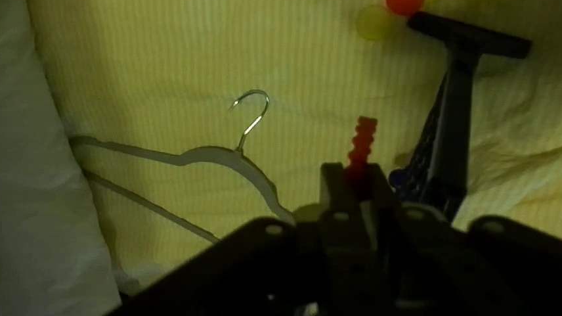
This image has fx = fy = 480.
Is pixel (459, 238) in front of pixel (387, 96), as seen from the camera? (yes/no)
yes
Depth-wise, which is further back, pixel (48, 228) or pixel (360, 277)?
pixel (48, 228)
nearer the camera? pixel (279, 99) or pixel (120, 212)
pixel (279, 99)
